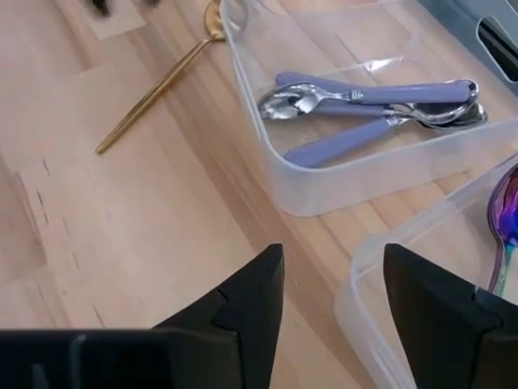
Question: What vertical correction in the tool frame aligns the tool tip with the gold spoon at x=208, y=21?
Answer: up: 0.091 m

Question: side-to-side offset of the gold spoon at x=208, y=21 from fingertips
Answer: left: 0.095 m

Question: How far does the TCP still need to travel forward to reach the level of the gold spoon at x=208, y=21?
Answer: 0.234 m

